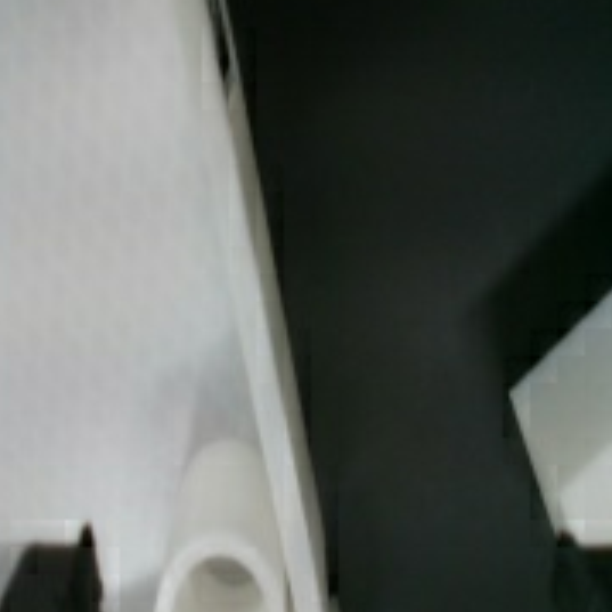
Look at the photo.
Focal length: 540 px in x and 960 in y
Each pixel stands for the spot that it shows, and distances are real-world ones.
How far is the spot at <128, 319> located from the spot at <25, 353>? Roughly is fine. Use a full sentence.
The spot at <128, 319> and the spot at <25, 353> are 1 in apart.
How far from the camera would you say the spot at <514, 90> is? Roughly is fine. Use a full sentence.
The distance between the lens and the spot at <514, 90> is 6 in.
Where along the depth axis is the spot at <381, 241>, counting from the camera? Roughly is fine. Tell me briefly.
The depth of the spot at <381, 241> is 6 in.
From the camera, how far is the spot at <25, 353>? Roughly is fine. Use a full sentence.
The z-distance from the camera to the spot at <25, 353> is 6 in.
